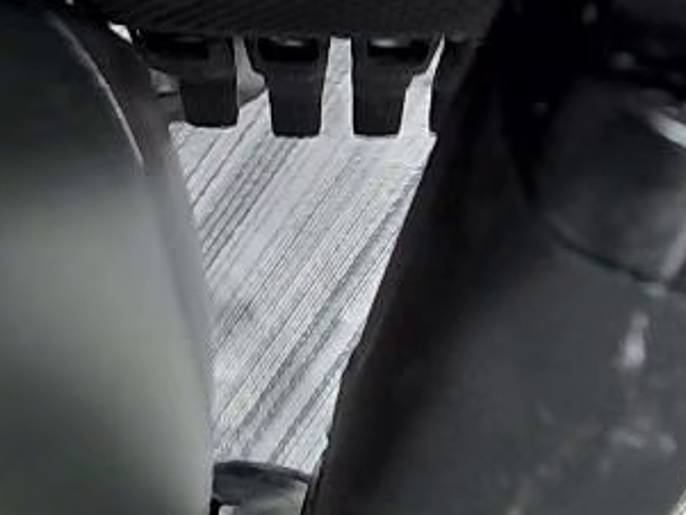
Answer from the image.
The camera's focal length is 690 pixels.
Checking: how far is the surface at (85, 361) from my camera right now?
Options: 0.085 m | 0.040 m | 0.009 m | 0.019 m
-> 0.085 m
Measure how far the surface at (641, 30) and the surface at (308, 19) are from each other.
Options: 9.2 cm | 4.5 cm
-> 4.5 cm
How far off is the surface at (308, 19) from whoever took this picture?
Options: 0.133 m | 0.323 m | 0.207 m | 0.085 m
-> 0.085 m
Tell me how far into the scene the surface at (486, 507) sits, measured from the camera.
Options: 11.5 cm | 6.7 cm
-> 6.7 cm
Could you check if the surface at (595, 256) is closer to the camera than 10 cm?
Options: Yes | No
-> Yes
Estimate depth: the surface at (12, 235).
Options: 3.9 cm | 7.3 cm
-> 7.3 cm
